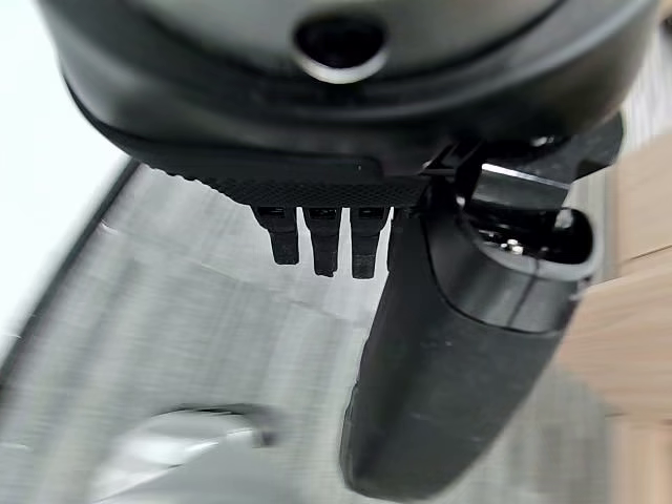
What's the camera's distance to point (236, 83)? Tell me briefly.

The distance from the camera to point (236, 83) is 4.5 centimeters.

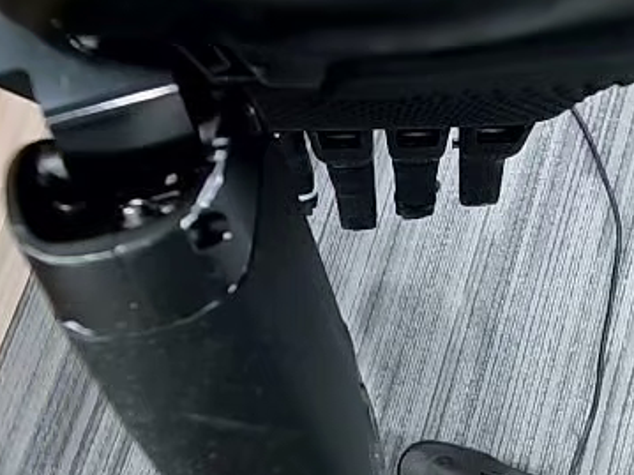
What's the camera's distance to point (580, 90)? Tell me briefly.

The distance from the camera to point (580, 90) is 6.4 centimeters.

